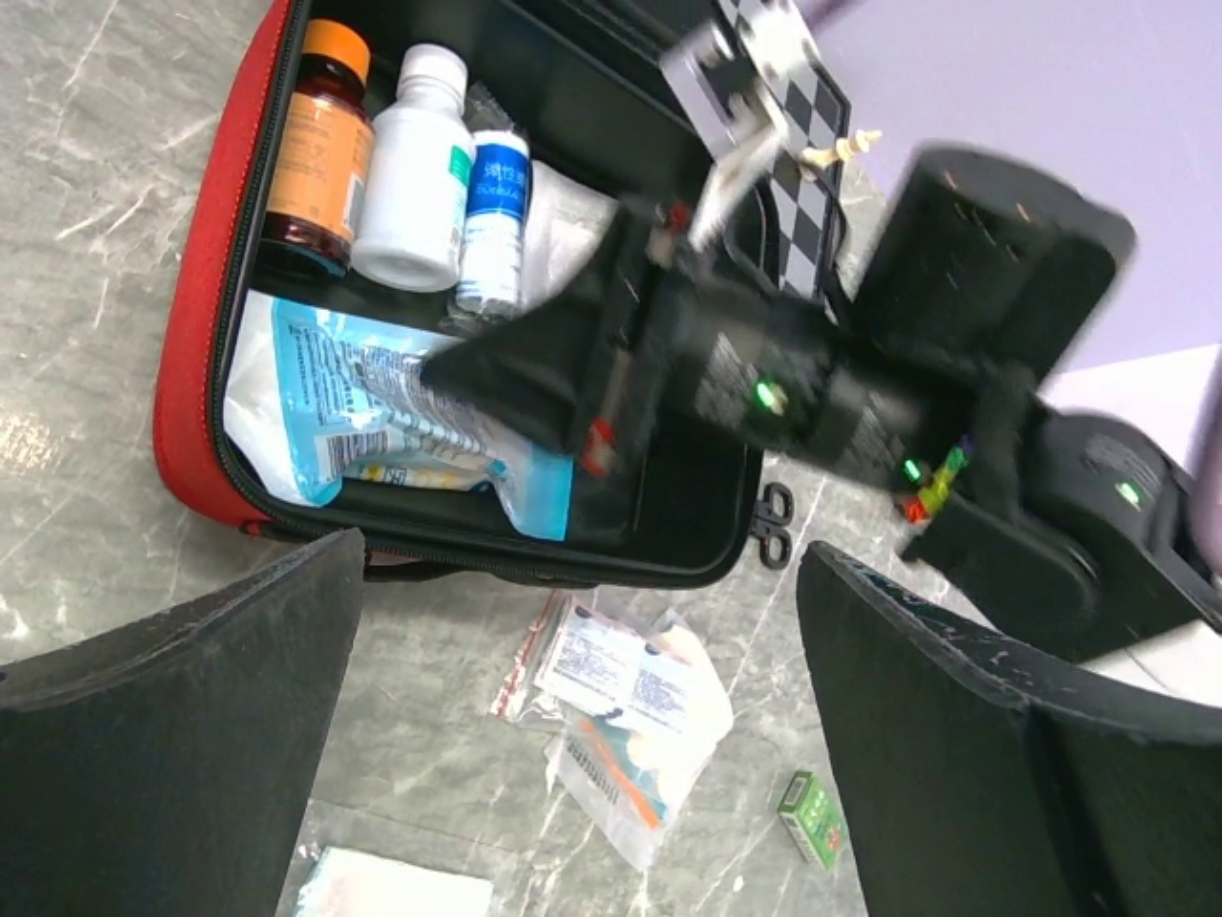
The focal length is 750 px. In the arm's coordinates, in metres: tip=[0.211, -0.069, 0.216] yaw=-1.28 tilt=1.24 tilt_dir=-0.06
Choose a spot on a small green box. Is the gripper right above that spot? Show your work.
Small green box: at (808, 810)
Where the gripper would land: (231, 582)
Gap right in the image ≈ 0.380 m
Gap up in the image ≈ -0.138 m
Image right, in the arm's axes = (cos(yaw), sin(yaw)) = (cos(-1.28), sin(-1.28)) = (0.287, -0.958)
Image up, in the arm's axes = (-sin(yaw), cos(yaw)) = (0.958, 0.287)
Move = gap right · image right + gap up · image up = 0.380 · (0.287, -0.958) + (-0.138) · (0.958, 0.287) = (-0.023, -0.404) m
Target = tip + move = (0.211, -0.069) + (-0.023, -0.404) = (0.188, -0.473) m
Length of the move = √((-0.023)² + (-0.404)²) = 0.405 m
Lined up (within 0.02 m)? 0.405 ≥ 0.02, so no
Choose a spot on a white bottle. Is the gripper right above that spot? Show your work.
White bottle: at (409, 237)
Where the gripper would land: (231, 582)
Gap right in the image ≈ 0.033 m
Gap up in the image ≈ 0.138 m
Image right, in the arm's axes = (cos(yaw), sin(yaw)) = (cos(-1.28), sin(-1.28)) = (0.287, -0.958)
Image up, in the arm's axes = (-sin(yaw), cos(yaw)) = (0.958, 0.287)
Move = gap right · image right + gap up · image up = 0.033 · (0.287, -0.958) + 0.138 · (0.958, 0.287) = (0.142, 0.008) m
Target = tip + move = (0.211, -0.069) + (0.142, 0.008) = (0.353, -0.061) m
Length of the move = √(0.142² + 0.008²) = 0.142 m
Lined up (within 0.02 m)? 0.142 ≥ 0.02, so no
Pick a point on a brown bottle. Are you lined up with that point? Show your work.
Brown bottle: at (316, 199)
Where the gripper would land: (231, 582)
Gap right in the image ≈ -0.006 m (measured in the arm's xy plane; from this camera angle, the point appears right of the landing spot)
Gap up in the image ≈ 0.138 m
Image right, in the arm's axes = (cos(yaw), sin(yaw)) = (cos(-1.28), sin(-1.28)) = (0.287, -0.958)
Image up, in the arm's axes = (-sin(yaw), cos(yaw)) = (0.958, 0.287)
Move = gap right · image right + gap up · image up = -0.006 · (0.287, -0.958) + 0.138 · (0.958, 0.287) = (0.130, 0.045) m
Target = tip + move = (0.211, -0.069) + (0.130, 0.045) = (0.341, -0.024) m
Length of the move = √(0.130² + 0.045²) = 0.138 m
Lined up (within 0.02 m)? 0.138 ≥ 0.02, so no
